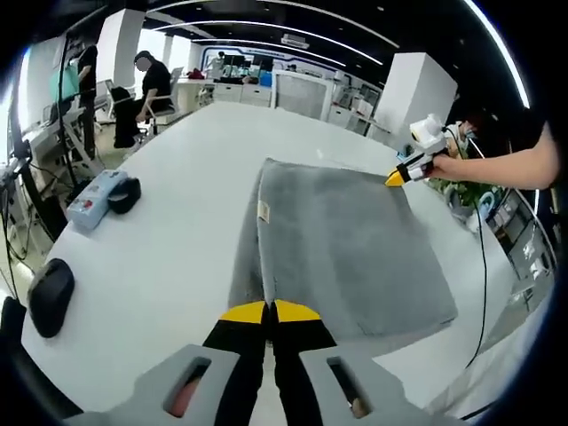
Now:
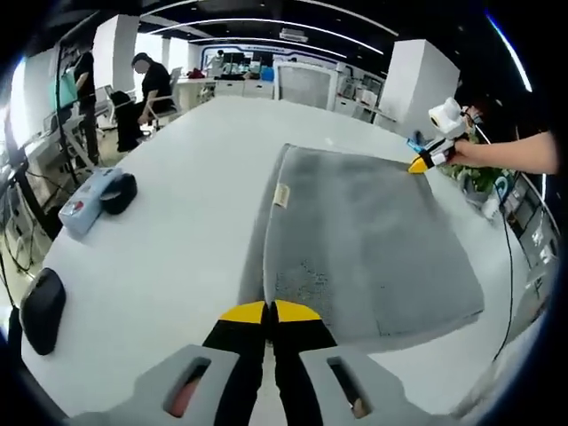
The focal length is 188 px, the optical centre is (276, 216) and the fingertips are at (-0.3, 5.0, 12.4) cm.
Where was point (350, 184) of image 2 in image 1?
[327, 197]
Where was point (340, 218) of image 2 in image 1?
[320, 228]
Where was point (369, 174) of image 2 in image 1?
[346, 187]
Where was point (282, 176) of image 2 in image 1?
[262, 191]
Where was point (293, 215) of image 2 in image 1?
[275, 227]
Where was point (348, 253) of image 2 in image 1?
[327, 264]
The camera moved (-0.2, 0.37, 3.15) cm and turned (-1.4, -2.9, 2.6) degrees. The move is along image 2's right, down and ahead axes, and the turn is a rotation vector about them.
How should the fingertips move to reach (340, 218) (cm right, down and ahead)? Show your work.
In image 1: (320, 228)
Lens distortion: small
Corrected for the turn = (320, 228) rotated by (1.4, 2.9, -2.6) degrees = (331, 221)
Disparity in x = 331 - 340 = -9 px, too small to triangulate
Depth by eye ≈ 21.1 cm
Right of the camera ≈ 7.4 cm
Down from the camera ≈ 0.3 cm
Offset = (right, down, depth) - fingertips = (7.4, 0.3, 21.1) - (-0.3, 5.0, 12.4) = (7.7, -4.7, 8.7) cm
Between the fingers? no
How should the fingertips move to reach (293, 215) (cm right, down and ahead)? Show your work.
In image 1: (275, 227)
Lens distortion: small
Corrected for the turn = (275, 227) rotated by (1.4, 2.9, -2.6) degrees = (285, 222)
Disparity in x = 285 - 293 = -8 px, too small to triangulate
Depth by eye ≈ 20.5 cm
Right of the camera = (x - centre x) * depth / focal length = (293 - 276) * 20.5 / 188 = 1.9 cm
Down from the camera = (y - centre y) * depth / focal length = (215 - 216) * 20.5 / 188 = -0.1 cm
Offset = (right, down, depth) - fingertips = (1.9, -0.1, 20.5) - (-0.3, 5.0, 12.4) = (2.2, -5.1, 8.1) cm
Between the fingers? no
